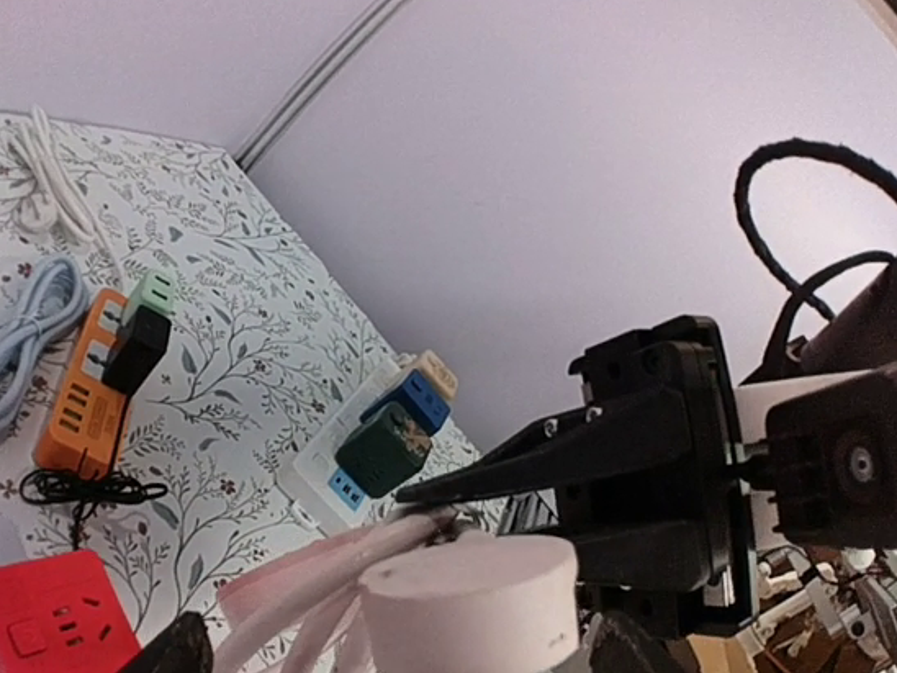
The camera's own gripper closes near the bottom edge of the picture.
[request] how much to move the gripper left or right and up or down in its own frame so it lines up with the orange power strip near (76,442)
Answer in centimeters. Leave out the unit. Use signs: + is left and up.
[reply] [19.2, -7.7]
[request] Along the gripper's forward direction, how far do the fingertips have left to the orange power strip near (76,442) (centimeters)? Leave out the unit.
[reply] 17.8
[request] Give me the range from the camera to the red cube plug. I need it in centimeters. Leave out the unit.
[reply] 16.2
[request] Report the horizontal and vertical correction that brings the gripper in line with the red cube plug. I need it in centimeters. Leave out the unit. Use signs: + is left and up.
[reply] [13.3, -7.1]
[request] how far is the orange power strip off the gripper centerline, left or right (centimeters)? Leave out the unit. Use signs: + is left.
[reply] 19.2
